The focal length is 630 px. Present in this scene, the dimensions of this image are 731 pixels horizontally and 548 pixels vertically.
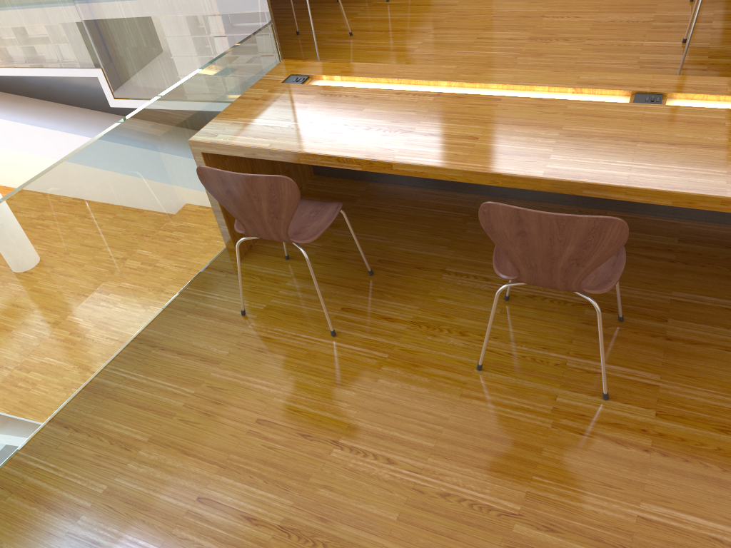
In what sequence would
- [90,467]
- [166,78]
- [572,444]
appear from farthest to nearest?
[166,78], [90,467], [572,444]

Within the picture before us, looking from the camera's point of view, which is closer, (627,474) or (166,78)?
(627,474)

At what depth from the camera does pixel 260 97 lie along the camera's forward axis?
2.65 meters

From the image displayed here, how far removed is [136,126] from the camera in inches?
91.0

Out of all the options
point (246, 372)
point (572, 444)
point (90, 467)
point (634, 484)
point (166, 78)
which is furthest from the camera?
point (166, 78)

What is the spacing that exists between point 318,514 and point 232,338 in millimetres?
848

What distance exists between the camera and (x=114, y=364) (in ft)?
7.99

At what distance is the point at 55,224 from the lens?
2107 millimetres

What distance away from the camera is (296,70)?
2.82 meters

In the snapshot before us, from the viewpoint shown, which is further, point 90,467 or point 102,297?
point 102,297

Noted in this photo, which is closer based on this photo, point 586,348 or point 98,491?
point 98,491

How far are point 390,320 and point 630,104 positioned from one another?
114 centimetres

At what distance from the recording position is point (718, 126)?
78.4 inches

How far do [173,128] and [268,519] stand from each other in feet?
4.92

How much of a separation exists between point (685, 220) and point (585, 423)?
1139mm

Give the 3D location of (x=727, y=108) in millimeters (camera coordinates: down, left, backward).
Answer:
(-553, -1208, -2111)

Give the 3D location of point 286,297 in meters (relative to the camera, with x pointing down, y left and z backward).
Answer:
(0.10, 0.32, -2.59)

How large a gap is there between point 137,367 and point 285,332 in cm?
57

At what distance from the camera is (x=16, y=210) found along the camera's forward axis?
1976mm

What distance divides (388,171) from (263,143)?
514 millimetres

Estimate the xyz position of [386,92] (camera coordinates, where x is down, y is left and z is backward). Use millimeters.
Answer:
(-723, -84, -2520)

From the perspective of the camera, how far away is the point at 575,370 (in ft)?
6.90

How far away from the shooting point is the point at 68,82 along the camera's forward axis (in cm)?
384
